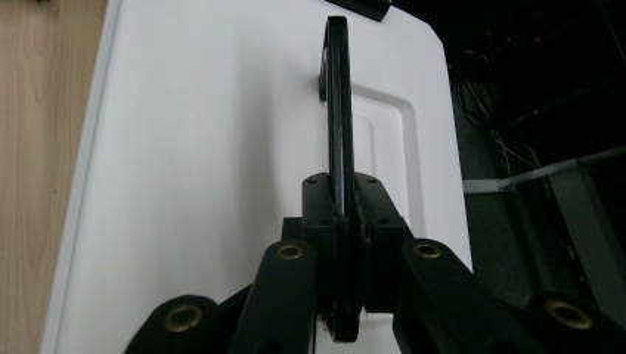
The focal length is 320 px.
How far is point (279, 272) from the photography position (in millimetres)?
65

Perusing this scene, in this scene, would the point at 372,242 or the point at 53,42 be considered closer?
the point at 372,242

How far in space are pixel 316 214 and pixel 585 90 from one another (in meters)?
1.93

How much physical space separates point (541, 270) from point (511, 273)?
271mm

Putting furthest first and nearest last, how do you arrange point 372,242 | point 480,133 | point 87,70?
point 480,133 → point 87,70 → point 372,242

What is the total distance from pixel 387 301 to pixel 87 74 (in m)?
0.35

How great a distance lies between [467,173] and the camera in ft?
5.34

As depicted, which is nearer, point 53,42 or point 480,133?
point 53,42

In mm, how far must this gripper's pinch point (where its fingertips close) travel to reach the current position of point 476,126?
1919

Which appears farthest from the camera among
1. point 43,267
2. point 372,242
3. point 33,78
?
point 33,78

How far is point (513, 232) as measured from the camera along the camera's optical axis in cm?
166.7

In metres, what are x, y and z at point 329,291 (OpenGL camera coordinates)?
(0.004, -0.029, -0.080)

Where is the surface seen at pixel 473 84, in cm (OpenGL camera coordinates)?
(94.6, 54.1, -187.9)

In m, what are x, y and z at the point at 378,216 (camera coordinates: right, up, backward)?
(0.017, -0.010, -0.081)

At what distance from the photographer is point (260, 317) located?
0.174ft

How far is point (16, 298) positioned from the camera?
0.24m

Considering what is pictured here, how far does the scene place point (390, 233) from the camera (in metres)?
0.08

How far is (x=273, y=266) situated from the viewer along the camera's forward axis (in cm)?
6.7

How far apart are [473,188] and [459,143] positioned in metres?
0.24

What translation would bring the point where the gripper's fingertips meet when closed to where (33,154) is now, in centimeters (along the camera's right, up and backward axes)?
(-24.5, 2.6, -15.7)

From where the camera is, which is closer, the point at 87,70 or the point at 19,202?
the point at 19,202

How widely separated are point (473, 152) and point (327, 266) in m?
1.83

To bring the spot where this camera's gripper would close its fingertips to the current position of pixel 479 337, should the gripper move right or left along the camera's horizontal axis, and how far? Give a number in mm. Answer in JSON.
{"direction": "right", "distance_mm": 17}

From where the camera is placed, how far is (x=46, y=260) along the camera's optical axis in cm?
25.3

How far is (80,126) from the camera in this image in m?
0.29

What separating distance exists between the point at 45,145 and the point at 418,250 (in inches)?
12.92

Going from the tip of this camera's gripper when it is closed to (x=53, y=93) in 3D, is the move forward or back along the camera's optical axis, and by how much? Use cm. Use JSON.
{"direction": "forward", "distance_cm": 17.6}
